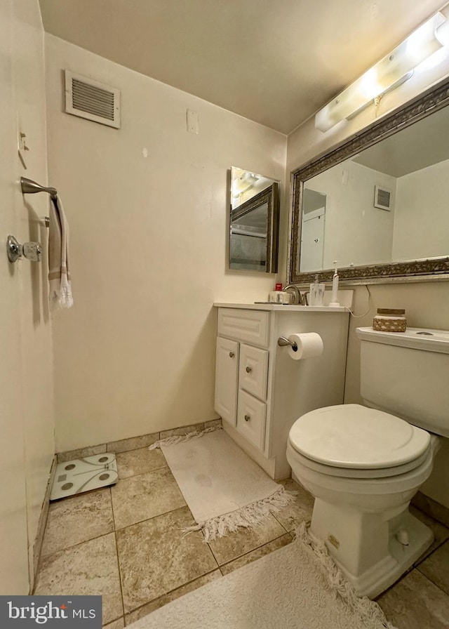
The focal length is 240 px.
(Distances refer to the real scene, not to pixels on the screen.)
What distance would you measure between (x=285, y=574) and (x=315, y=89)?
221 cm

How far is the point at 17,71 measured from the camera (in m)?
0.66

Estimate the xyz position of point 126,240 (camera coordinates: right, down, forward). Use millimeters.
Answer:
(-540, -409, 1338)

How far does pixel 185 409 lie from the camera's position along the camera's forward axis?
1567mm

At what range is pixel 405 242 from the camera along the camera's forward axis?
1.12 m

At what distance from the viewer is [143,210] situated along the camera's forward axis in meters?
1.37

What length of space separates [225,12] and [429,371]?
1652 mm

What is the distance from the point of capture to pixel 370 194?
4.21 ft

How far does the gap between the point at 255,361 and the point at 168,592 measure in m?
0.83

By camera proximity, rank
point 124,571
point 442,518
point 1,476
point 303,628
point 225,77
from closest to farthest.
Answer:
point 1,476 → point 303,628 → point 124,571 → point 442,518 → point 225,77

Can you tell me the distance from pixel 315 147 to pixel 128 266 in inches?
54.9

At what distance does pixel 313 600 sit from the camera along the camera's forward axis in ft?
2.34

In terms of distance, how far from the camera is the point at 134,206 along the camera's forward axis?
4.41ft

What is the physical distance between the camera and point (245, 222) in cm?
166

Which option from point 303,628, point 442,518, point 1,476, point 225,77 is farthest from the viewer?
point 225,77

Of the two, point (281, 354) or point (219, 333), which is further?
point (219, 333)

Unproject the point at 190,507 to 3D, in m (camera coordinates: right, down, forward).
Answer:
(-0.14, 0.82, 1.03)

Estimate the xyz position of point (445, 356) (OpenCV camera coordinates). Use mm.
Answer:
(746, 143, 817)

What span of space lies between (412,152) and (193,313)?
4.44 ft

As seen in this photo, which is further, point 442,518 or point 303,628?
point 442,518

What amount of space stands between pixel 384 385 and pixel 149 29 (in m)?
1.88

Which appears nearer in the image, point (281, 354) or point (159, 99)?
point (281, 354)

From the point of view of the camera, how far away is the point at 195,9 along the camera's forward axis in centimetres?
102
